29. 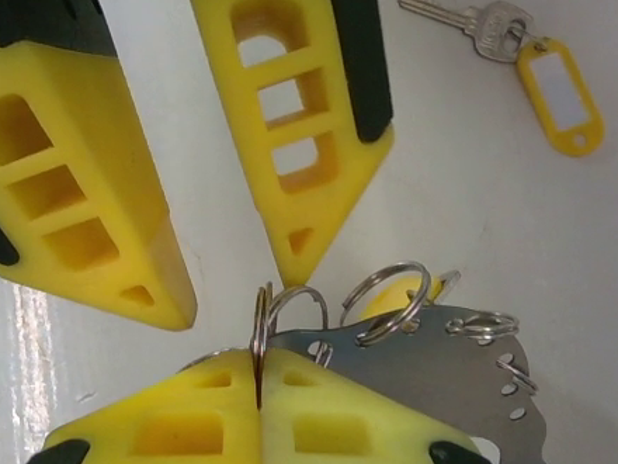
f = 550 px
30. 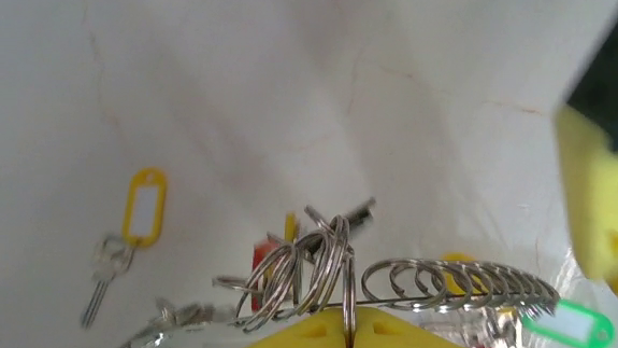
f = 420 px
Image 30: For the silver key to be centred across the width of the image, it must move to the right.
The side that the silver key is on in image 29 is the right.
